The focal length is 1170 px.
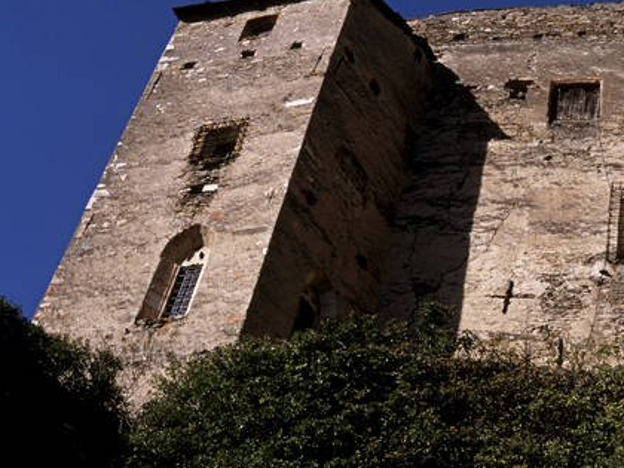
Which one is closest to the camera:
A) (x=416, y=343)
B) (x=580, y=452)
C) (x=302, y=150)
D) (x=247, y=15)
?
(x=580, y=452)

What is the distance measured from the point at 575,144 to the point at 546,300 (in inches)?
119

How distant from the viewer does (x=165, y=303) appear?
13820 mm

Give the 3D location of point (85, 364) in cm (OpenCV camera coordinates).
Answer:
(-244, 141, 1259)

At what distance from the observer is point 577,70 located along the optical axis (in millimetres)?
17694

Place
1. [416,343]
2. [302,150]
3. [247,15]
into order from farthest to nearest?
[247,15]
[302,150]
[416,343]

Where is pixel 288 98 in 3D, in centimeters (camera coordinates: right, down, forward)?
(-31, -180, 1546)

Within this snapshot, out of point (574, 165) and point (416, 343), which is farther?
point (574, 165)

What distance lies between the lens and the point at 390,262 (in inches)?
620

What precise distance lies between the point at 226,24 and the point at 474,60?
4049mm

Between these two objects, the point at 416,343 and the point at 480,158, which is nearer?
the point at 416,343

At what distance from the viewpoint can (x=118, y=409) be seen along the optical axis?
12334mm

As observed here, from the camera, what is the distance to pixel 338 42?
16.1 meters

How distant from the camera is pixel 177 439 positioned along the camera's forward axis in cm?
1109

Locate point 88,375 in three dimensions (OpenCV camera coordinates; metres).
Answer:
(-2.47, 1.56, 12.90)

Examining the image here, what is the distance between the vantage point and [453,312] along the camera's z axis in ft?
48.3

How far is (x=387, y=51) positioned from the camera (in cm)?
1727

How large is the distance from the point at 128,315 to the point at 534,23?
8.89m

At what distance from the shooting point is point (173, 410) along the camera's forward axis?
11536mm

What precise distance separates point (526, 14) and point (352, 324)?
30.1 feet

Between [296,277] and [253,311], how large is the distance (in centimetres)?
99

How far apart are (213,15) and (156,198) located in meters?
4.17

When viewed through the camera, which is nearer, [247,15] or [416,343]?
[416,343]
